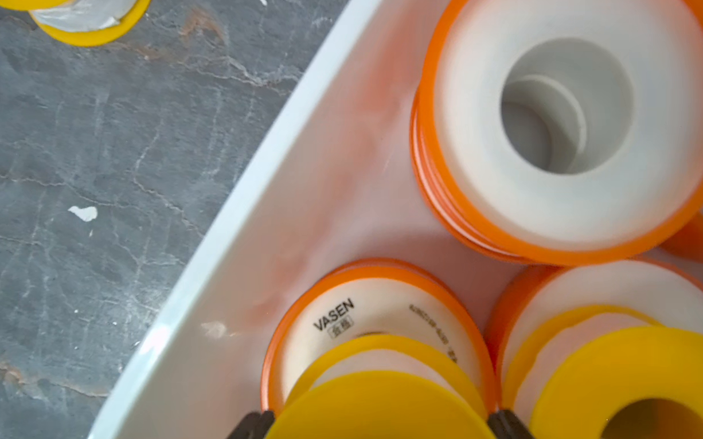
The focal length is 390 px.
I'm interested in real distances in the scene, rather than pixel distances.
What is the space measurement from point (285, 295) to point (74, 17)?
0.123 metres

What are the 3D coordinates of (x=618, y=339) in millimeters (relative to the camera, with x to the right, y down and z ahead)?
(61, 25, 84)

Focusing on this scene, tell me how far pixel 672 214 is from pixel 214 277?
101mm

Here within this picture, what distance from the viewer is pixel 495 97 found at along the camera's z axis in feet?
0.292

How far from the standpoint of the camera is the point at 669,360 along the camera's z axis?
0.269 feet

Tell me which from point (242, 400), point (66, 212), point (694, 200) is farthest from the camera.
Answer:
point (66, 212)

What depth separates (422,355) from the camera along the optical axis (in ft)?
0.316

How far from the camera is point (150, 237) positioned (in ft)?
0.514

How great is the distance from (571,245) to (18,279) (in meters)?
0.200

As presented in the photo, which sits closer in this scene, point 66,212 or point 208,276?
point 208,276

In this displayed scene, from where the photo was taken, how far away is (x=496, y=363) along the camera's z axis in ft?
0.364

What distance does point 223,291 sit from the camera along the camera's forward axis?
93mm

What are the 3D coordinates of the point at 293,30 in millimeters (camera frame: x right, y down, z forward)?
(-22, -68, 150)

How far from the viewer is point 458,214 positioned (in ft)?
0.304

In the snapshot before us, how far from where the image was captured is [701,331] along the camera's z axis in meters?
0.101

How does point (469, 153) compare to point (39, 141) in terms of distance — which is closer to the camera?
point (469, 153)

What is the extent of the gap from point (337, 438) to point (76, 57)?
170 millimetres

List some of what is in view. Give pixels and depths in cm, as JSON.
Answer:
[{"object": "plastic tub", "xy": [292, 202], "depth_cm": 9.8}]
